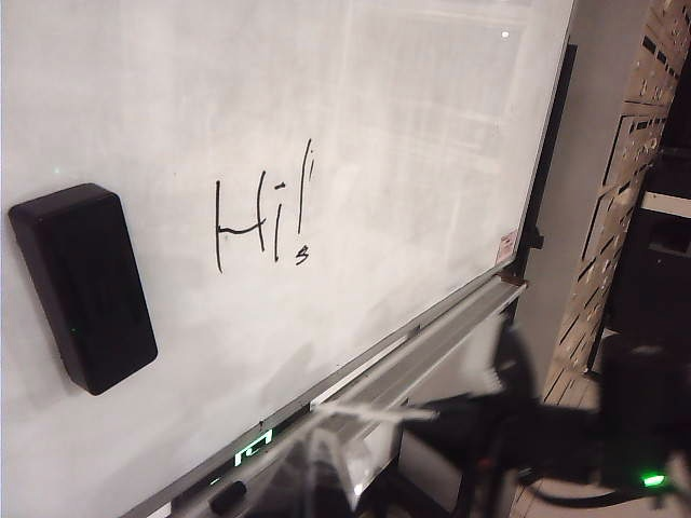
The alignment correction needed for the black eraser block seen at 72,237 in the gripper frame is 14.4 cm to the left and 3.9 cm down.
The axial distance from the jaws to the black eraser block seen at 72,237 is 17.1 cm.
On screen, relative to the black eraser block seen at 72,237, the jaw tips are lower.
